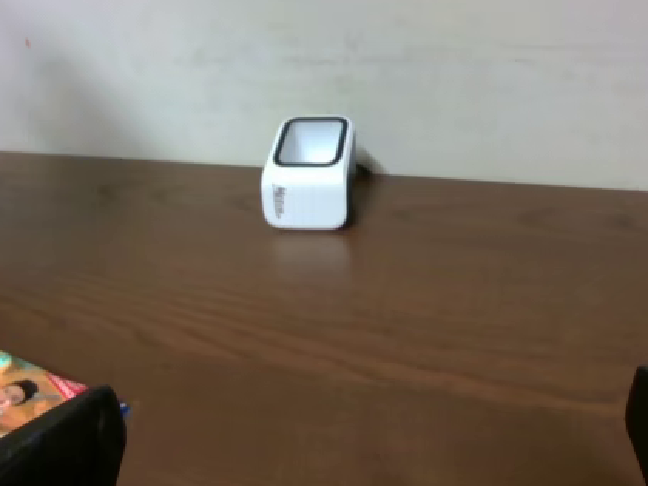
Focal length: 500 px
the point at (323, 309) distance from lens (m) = 0.404
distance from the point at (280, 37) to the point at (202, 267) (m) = 0.293
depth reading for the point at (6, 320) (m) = 0.432
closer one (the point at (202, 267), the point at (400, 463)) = point at (400, 463)
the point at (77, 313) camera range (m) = 0.430
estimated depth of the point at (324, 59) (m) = 0.582
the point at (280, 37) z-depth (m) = 0.588
